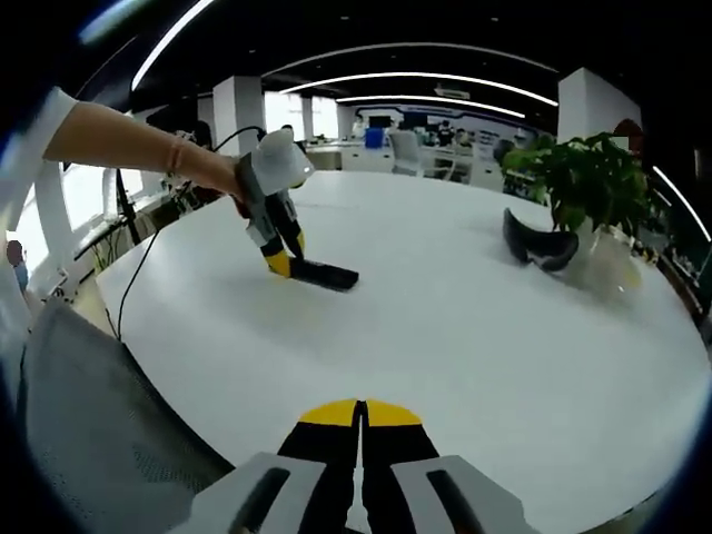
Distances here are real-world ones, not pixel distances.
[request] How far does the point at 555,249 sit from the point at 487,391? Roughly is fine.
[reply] 35 centimeters.
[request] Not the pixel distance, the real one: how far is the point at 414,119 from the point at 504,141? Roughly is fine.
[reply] 265 centimeters.
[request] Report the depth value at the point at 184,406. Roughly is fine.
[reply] 17 centimeters.
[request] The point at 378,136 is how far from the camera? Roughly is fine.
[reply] 277 centimeters.
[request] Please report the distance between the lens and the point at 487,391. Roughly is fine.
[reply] 18 centimeters.
